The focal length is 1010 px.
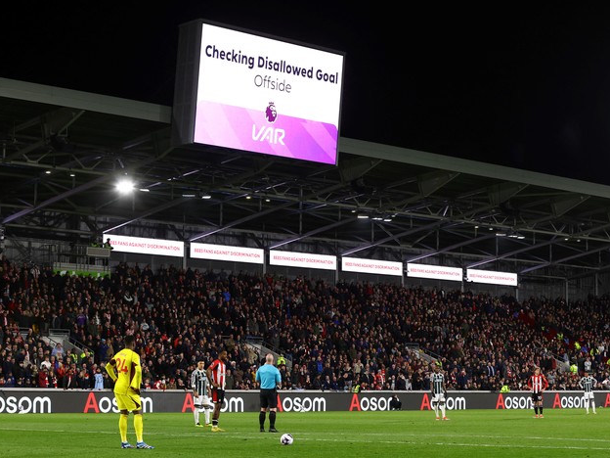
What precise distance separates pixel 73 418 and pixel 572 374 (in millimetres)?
37675

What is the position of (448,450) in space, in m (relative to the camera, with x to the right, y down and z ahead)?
(2.53, 3.90, 17.85)

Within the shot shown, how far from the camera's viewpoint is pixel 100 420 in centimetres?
3014

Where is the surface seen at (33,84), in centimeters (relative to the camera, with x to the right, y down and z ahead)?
(-905, -481, 3371)

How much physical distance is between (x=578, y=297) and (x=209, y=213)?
3544 centimetres

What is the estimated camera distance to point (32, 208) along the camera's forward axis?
4680 centimetres

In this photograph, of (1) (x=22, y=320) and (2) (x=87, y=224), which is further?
(2) (x=87, y=224)

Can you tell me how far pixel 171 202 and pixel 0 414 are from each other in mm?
16911

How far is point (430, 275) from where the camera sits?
218ft

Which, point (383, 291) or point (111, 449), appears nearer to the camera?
point (111, 449)

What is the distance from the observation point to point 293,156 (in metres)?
38.6

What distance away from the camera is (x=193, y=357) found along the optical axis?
1776 inches

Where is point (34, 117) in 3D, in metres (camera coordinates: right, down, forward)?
(-9.73, -3.99, 36.39)

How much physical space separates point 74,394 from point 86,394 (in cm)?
49

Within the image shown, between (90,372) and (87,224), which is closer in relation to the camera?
(90,372)

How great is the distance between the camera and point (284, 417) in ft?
112

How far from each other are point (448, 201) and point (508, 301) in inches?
840

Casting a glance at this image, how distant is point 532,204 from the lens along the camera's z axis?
54.1 metres

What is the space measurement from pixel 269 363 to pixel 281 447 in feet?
17.9

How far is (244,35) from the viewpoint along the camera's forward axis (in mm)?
37217

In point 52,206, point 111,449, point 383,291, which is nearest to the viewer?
point 111,449

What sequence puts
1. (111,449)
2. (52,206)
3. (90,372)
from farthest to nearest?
(52,206), (90,372), (111,449)

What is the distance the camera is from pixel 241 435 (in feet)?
74.5
